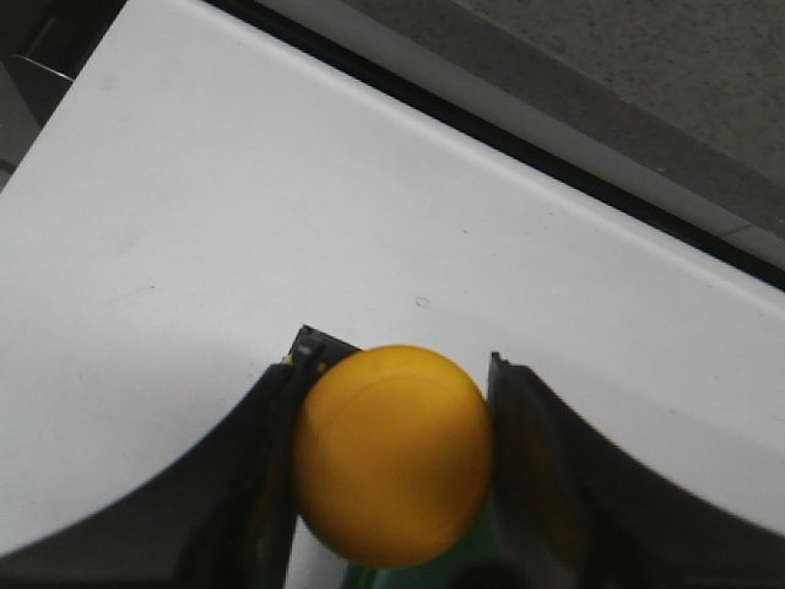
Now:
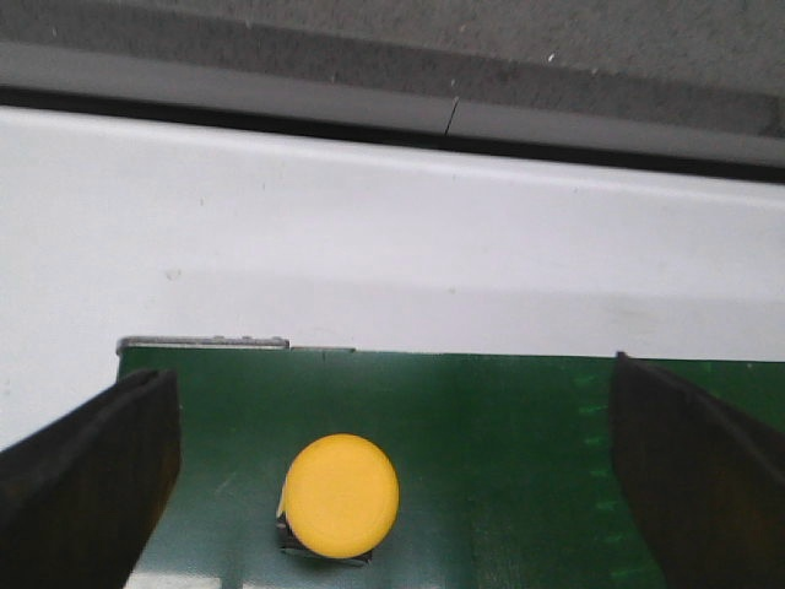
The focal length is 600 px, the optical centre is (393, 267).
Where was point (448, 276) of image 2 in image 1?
[669, 399]
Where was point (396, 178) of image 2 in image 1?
[652, 269]
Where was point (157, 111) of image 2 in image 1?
[449, 109]
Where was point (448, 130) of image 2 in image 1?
[722, 237]
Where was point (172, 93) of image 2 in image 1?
[478, 105]
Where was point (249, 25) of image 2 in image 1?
[623, 102]
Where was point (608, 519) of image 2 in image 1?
out of view
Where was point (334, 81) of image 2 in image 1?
[658, 169]
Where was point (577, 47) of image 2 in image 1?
out of view
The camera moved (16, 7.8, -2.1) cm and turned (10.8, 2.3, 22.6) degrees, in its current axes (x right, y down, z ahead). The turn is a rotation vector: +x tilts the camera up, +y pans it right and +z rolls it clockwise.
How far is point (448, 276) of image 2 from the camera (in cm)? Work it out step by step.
Same point in image 1: (669, 399)
Lens distortion: small
Without the rotation = (669, 399) rotated by (-10.8, -2.3, -22.6) degrees = (704, 399)
Parallax in x = 704 − 448 = 256 px
Pixels from centre = 704 − 393 = 311 px
Depth = (focal length × move right − pixels from centre × move ahead) ÷ parallax = (600 × 16 − 311 × (-2.1)) ÷ 256 = (9600 − (-653.1)) ÷ 256 = 10253.1 ÷ 256 = 40.1 cm
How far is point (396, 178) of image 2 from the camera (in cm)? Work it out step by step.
Same point in image 1: (652, 269)
Lens distortion: small
Without the rotation = (652, 269) rotated by (-10.8, -2.3, -22.6) degrees = (628, 285)
Parallax in x = 628 − 396 = 232 px
Pixels from centre = 628 − 393 = 235 px
Depth = (focal length × move right − pixels from centre × move ahead) ÷ parallax = (600 × 16 − 235 × (-2.1)) ÷ 232 = (9600 − (-493.5)) ÷ 232 = 10093.5 ÷ 232 = 43.5 cm
